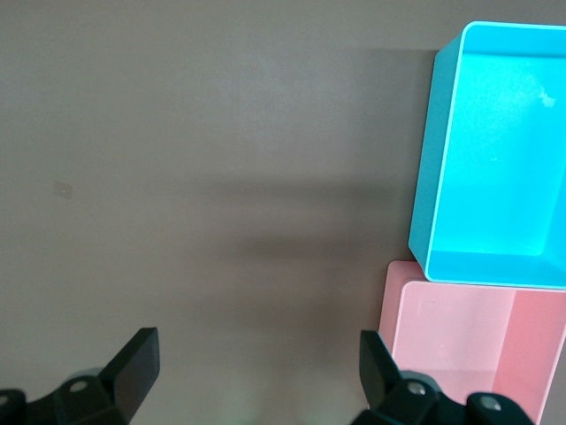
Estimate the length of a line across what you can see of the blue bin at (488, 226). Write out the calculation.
Physical span ≈ 32.1 cm
Edge pixels: (487, 22), (487, 283)
Span in pixels = 283 − 22 = 261 px
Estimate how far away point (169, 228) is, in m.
0.55
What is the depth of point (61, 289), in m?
0.58
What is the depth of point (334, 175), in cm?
52.6
